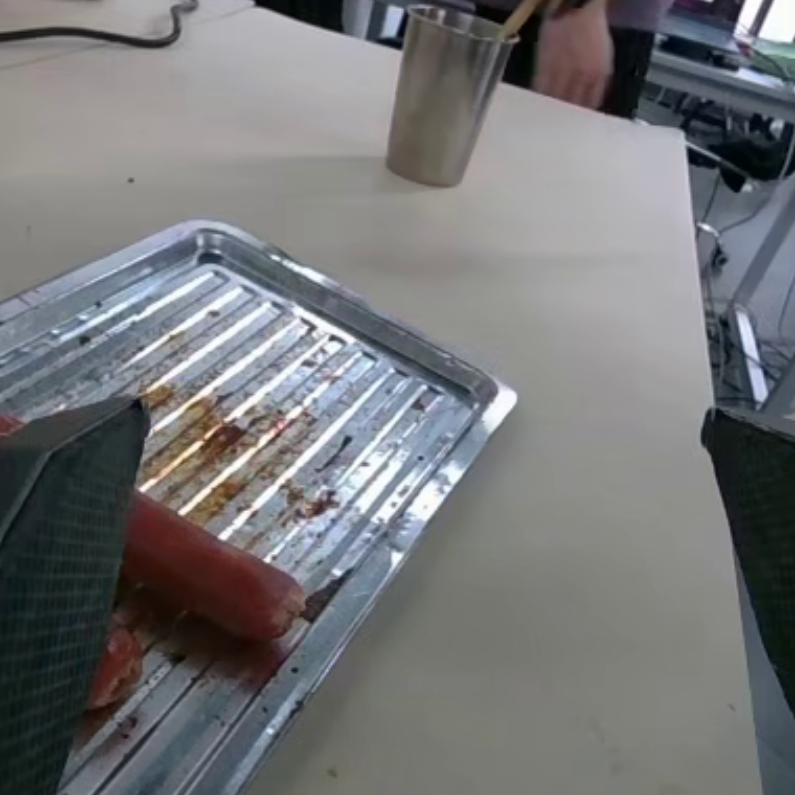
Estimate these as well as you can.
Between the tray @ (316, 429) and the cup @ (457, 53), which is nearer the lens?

tray

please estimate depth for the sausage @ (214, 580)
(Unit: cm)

18.4

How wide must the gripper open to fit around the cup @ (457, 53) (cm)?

5.1

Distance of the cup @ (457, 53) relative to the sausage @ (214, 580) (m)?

0.350

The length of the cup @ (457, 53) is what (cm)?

9.9

